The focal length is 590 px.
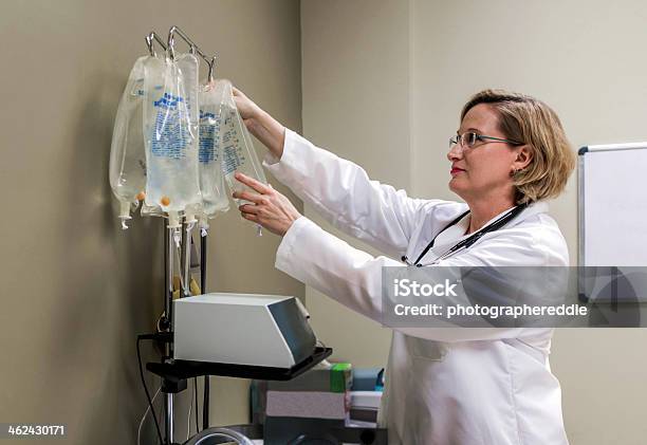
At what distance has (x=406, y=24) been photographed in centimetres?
254

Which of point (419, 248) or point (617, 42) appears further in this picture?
point (617, 42)

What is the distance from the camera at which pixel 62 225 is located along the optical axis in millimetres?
1125

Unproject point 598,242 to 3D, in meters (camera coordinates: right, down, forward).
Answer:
(1.09, 0.08, 2.35)

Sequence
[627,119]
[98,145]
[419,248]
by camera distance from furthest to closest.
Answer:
[627,119] → [419,248] → [98,145]

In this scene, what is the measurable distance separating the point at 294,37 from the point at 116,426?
1.81 metres

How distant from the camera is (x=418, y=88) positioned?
2588 mm

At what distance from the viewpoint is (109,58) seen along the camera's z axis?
1.26m

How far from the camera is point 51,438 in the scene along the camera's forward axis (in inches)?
43.2

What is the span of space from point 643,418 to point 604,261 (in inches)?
24.5

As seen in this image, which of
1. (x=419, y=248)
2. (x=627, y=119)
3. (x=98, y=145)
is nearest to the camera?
(x=98, y=145)

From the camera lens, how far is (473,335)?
4.24 feet

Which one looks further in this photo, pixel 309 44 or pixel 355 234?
pixel 309 44

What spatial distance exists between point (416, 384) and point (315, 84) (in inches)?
63.2

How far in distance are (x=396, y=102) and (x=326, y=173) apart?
1.02 metres

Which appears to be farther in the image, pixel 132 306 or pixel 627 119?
pixel 627 119

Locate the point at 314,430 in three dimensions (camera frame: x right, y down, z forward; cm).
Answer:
(-2, 41, 118)

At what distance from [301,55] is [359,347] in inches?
51.9

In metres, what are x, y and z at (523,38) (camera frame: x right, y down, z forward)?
(0.83, -0.76, 2.46)

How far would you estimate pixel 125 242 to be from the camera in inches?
52.1

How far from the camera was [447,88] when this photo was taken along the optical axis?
256 cm

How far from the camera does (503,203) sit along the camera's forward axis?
59.4 inches

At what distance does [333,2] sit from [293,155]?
4.32 ft
